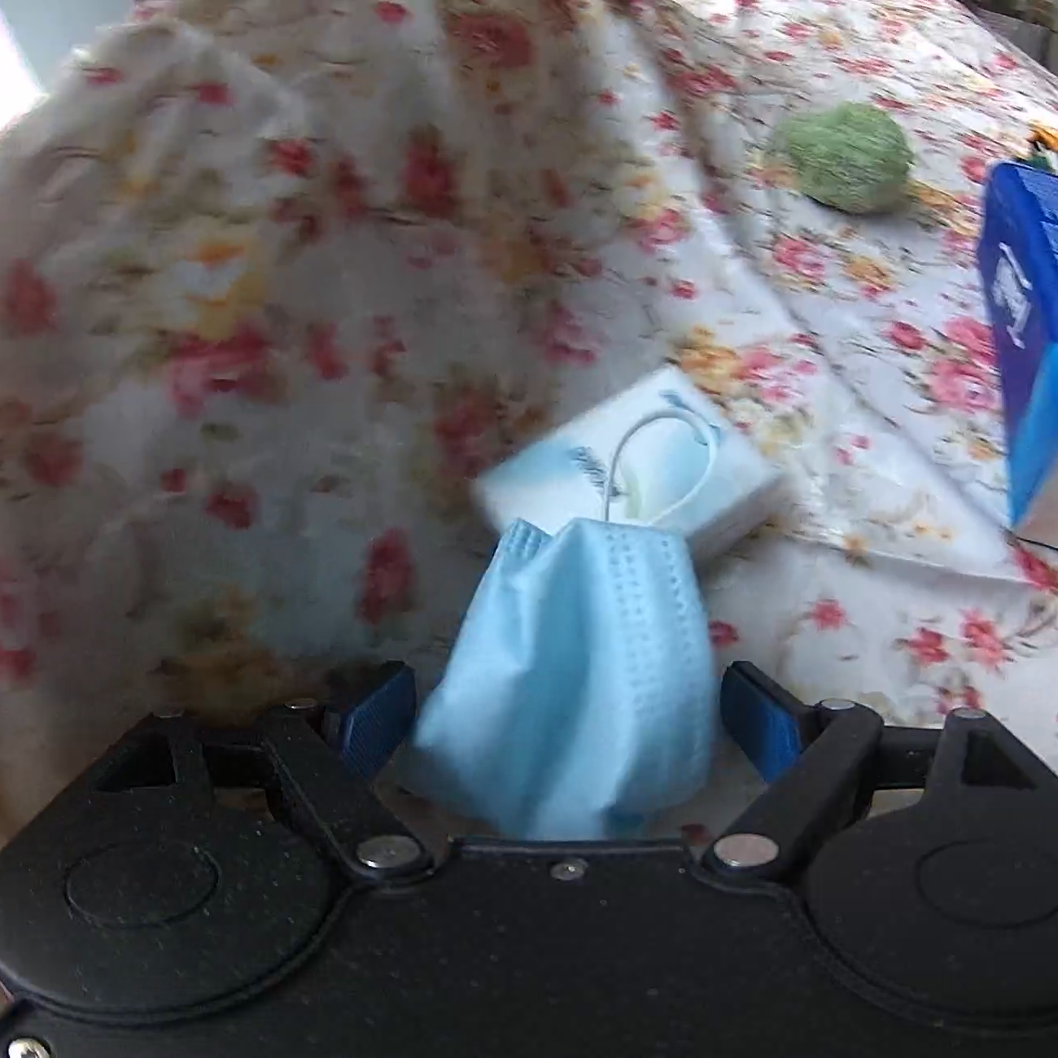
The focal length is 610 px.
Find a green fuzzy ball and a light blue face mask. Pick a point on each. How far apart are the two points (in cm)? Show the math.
Green fuzzy ball: at (850, 152), depth ≈ 20.2 cm
Light blue face mask: at (566, 721), depth ≈ 10.8 cm
Difference across the image ≈ 23.0 cm
Depth difference = 20.2 - 10.8 = 9.4 cm
Total distance = sqrt(difference across the image^2 + depth difference^2) = sqrt(23.0^2 + 9.4^2) = 24.8 cm
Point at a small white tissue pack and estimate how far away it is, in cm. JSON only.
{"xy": [548, 487], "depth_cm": 15.6}
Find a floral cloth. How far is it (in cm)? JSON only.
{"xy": [290, 262], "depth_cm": 11.3}
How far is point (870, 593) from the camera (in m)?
0.15
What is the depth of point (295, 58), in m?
0.11
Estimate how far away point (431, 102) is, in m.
0.14
